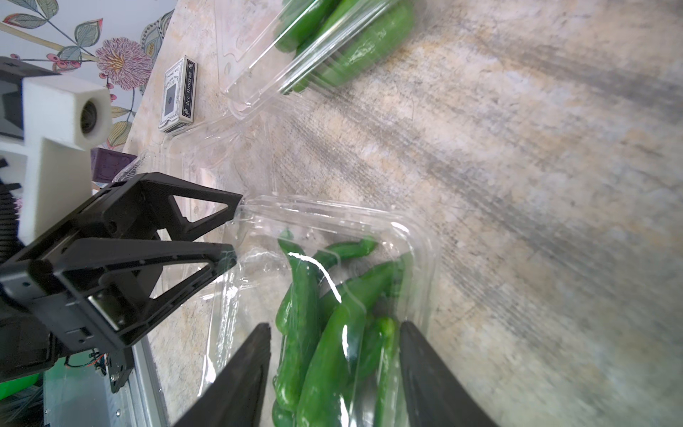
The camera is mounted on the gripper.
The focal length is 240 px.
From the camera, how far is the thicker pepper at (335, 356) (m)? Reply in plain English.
Somewhere near 0.117 m.
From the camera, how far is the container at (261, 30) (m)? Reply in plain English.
Somewhere near 0.268 m.
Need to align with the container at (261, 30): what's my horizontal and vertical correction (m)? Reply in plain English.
Jog 0.082 m left and 0.131 m up.
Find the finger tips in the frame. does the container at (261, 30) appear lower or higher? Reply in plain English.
In the frame, the container at (261, 30) appears higher than the finger tips.
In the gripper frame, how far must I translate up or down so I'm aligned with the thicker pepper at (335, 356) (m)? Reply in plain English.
Target offset 0.026 m down.
